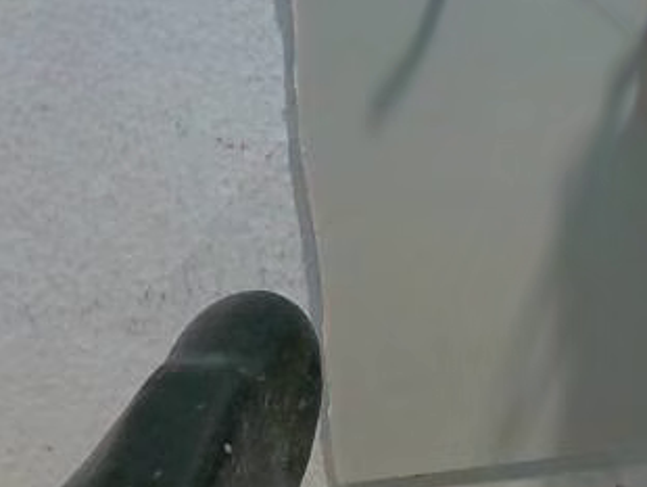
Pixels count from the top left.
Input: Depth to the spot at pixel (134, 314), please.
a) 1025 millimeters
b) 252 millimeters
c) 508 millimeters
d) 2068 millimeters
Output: b
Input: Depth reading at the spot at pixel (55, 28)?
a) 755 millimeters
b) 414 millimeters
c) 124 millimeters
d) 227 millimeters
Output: d
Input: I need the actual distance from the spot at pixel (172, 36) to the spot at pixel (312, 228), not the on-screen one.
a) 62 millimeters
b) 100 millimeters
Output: a
